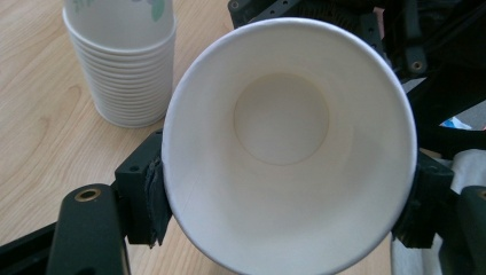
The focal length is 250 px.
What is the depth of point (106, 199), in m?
0.065
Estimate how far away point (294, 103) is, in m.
0.123
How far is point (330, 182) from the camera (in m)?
0.100
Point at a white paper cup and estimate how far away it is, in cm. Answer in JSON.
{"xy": [289, 144], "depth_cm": 13.3}
